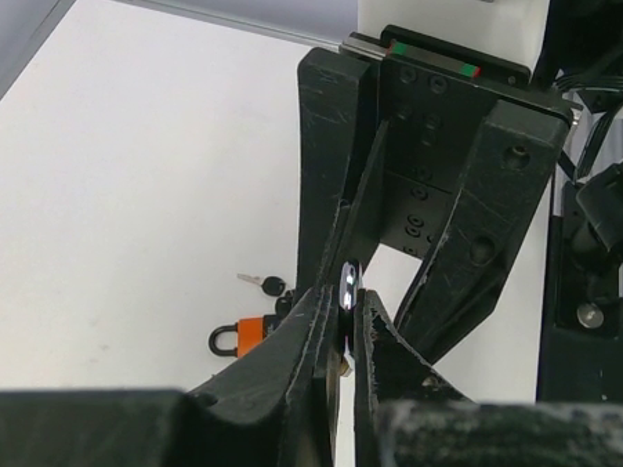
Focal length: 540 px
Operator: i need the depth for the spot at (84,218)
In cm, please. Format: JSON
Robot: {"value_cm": 63.4}
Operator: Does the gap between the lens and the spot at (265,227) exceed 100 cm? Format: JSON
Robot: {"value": false}
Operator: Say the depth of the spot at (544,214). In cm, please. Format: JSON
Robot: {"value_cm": 64.1}
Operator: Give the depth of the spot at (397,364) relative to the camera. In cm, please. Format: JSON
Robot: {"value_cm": 8.8}
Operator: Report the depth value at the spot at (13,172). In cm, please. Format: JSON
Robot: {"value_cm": 66.4}
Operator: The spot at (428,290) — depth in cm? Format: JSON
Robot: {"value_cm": 17.8}
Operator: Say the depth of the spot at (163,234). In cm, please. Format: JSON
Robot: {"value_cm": 62.6}
